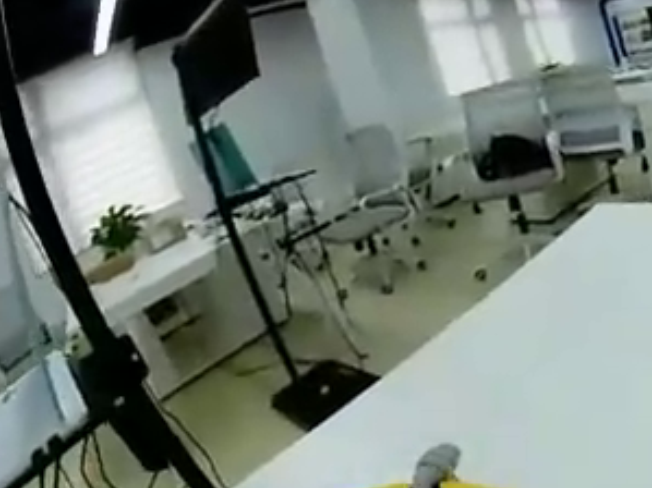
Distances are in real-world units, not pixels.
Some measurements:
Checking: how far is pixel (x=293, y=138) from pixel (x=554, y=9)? 4139 millimetres.
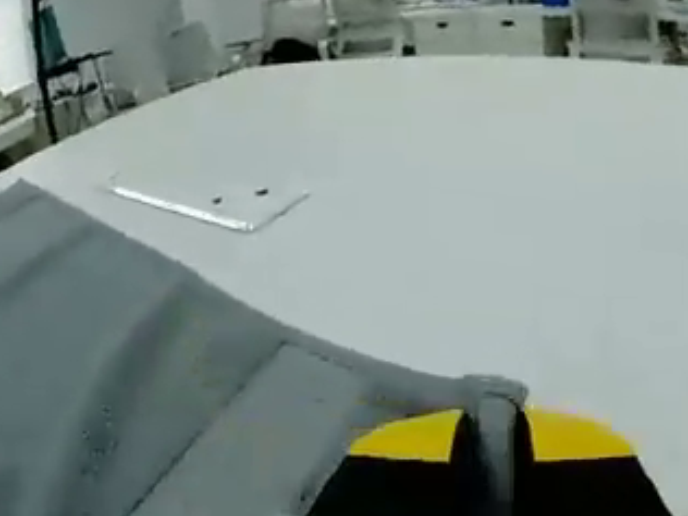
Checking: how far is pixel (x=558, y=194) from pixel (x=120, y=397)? 237 millimetres.
